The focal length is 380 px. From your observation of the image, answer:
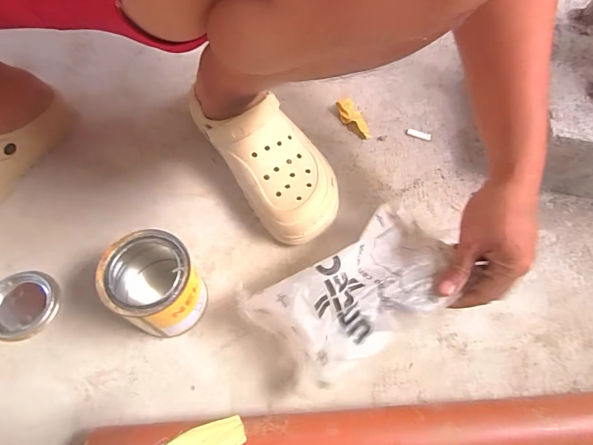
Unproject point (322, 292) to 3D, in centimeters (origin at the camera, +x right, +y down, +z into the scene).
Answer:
(2.4, 6.4, 35.2)

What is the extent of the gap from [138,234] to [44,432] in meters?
0.216

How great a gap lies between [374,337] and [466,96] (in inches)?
16.30

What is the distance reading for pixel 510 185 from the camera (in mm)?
340

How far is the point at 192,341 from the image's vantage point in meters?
0.420

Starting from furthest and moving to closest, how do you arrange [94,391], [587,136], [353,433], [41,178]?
1. [41,178]
2. [587,136]
3. [94,391]
4. [353,433]

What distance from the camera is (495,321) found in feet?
1.448

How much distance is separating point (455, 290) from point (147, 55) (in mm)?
569

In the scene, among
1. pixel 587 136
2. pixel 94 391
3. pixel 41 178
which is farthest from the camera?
pixel 41 178

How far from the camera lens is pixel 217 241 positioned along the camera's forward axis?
474 mm

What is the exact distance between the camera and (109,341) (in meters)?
0.417

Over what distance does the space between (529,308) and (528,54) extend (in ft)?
0.931

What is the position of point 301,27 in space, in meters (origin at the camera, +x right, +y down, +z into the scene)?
(0.002, -0.096, 0.188)

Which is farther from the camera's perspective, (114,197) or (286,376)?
(114,197)

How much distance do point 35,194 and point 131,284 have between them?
19.9 centimetres

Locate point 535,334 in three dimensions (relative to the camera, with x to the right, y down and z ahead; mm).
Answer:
(270, 127, 431)

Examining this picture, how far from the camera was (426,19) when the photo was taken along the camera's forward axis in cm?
17.1

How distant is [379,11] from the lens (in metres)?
0.169

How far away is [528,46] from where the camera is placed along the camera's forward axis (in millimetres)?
324

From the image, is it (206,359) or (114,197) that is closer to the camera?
(206,359)

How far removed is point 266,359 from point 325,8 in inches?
13.52

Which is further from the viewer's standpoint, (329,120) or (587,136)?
(329,120)

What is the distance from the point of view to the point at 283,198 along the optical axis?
442 millimetres
